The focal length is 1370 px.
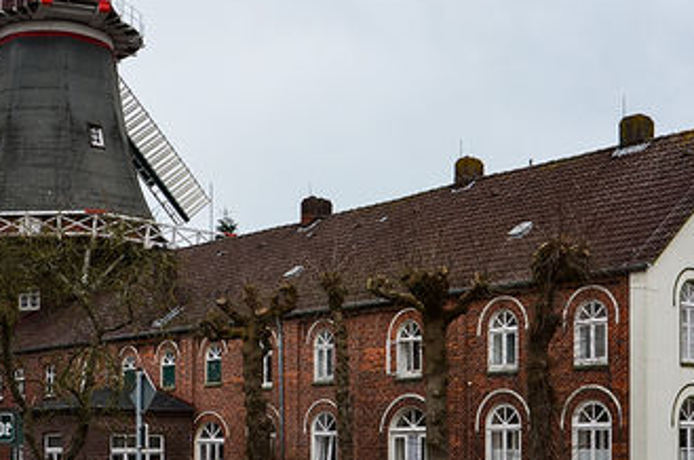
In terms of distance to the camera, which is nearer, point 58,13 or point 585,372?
point 585,372

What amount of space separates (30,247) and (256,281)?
32.6 feet

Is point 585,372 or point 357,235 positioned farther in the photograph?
point 357,235

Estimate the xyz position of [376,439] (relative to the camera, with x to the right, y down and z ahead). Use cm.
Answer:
(85, 607, 3982)

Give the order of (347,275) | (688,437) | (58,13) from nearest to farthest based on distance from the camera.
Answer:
(688,437) < (347,275) < (58,13)

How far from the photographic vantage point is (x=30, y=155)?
5198cm

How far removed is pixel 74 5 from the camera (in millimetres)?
51958

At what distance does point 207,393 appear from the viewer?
46.7 meters

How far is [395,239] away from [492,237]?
4757 mm

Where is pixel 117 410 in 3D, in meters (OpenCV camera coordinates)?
(-6.70, 5.25, 39.92)

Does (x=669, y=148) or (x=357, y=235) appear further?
(x=357, y=235)

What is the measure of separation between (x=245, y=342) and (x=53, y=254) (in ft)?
21.0

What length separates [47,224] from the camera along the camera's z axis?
48.0 meters

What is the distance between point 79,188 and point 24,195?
6.91ft

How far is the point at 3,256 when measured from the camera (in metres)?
37.7

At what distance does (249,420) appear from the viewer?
35751 mm

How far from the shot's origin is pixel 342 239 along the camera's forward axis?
152 ft

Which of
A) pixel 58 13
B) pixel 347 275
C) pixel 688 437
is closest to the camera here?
pixel 688 437

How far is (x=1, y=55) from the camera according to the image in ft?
176

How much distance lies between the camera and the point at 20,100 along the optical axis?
52.4 meters

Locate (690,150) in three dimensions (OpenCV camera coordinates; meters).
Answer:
(9.17, -2.11, 36.77)

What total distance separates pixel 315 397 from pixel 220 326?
16.5 ft

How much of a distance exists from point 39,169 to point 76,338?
260 inches
